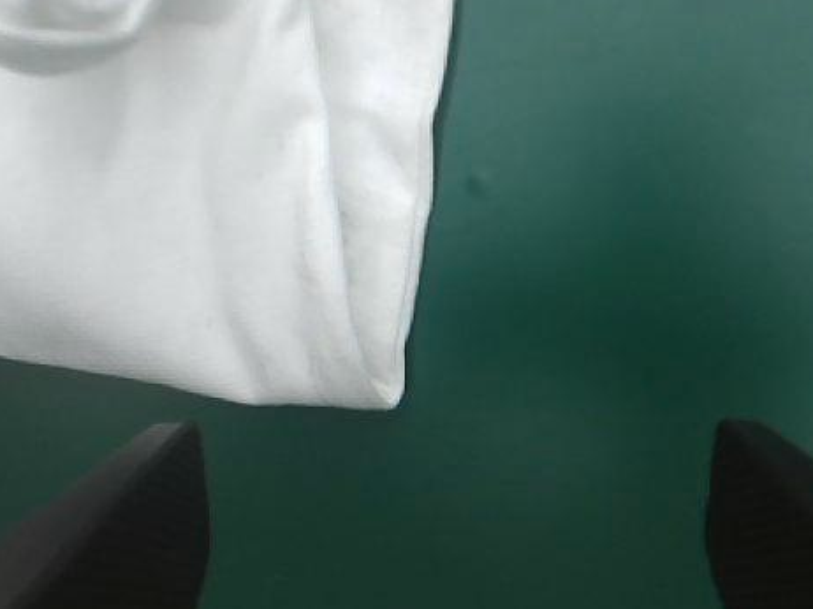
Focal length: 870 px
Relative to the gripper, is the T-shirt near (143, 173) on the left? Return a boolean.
True

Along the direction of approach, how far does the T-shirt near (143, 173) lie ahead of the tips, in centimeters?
8.4

